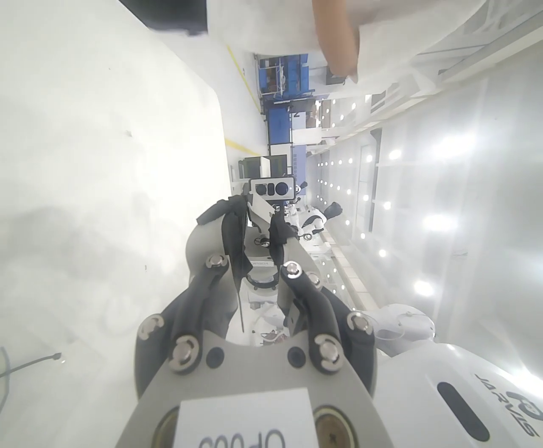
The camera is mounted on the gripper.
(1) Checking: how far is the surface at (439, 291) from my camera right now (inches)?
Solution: 153.4 inches
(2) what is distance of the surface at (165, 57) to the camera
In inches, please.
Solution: 14.9 inches
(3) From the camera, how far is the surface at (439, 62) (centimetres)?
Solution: 375.9 centimetres
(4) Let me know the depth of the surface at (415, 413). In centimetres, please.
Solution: 29.8 centimetres
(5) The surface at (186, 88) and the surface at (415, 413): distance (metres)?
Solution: 0.763 metres
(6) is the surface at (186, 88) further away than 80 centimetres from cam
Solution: no
